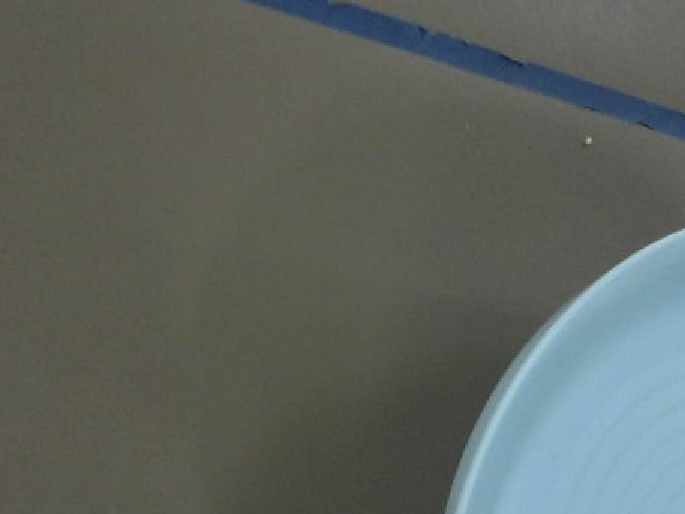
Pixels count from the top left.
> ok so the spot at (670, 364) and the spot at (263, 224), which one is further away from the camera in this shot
Between the spot at (263, 224) and the spot at (670, 364), the one that lies farther from the camera is the spot at (263, 224).
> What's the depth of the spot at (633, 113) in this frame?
From where the picture was taken, the spot at (633, 113) is about 24.9 cm away.
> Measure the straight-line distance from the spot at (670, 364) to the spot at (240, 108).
Straight-line distance, the spot at (670, 364) to the spot at (240, 108): 14.3 cm.
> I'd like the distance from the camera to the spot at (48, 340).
The spot at (48, 340) has a depth from the camera of 20.1 cm.
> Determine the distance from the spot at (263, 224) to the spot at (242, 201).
Between the spot at (263, 224) and the spot at (242, 201), the distance is 0.9 cm.
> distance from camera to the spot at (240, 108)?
The distance between the lens and the spot at (240, 108) is 21.7 cm.
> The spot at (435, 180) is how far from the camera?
The range from the camera to the spot at (435, 180) is 23.0 cm.
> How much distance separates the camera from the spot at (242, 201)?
Measured from the camera, the spot at (242, 201) is 21.6 cm away.
